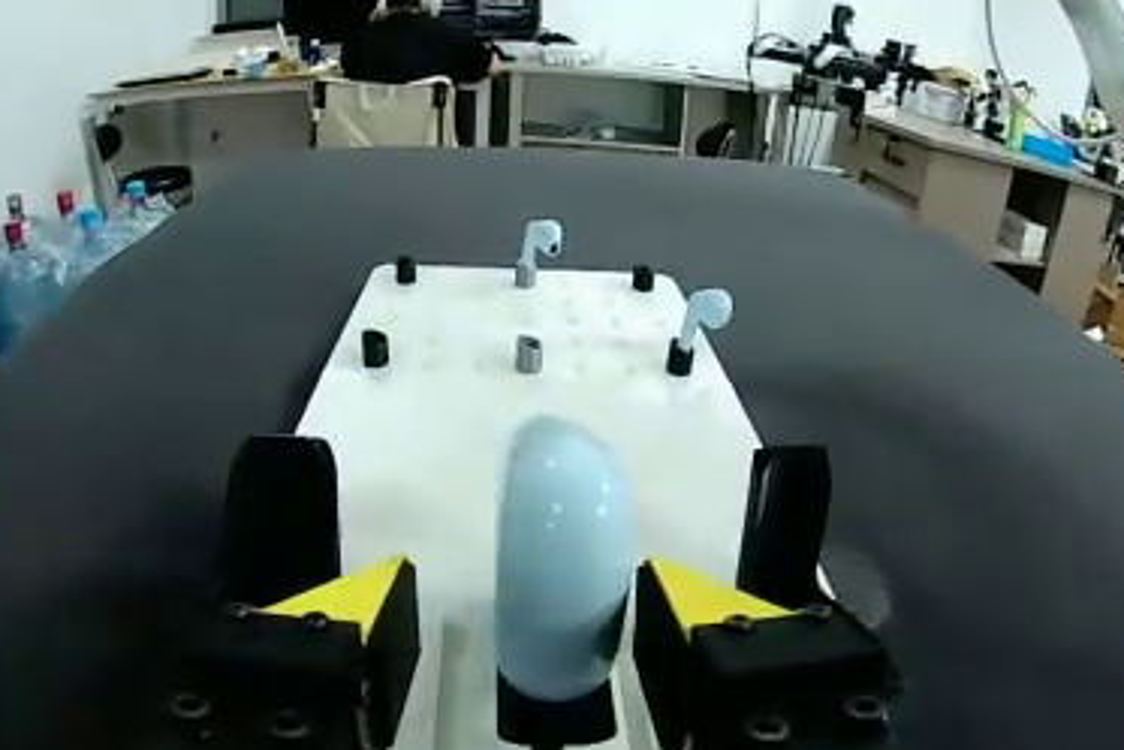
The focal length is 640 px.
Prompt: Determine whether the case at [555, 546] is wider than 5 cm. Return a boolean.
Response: False

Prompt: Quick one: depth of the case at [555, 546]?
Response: The camera is 89 mm from the case at [555, 546].

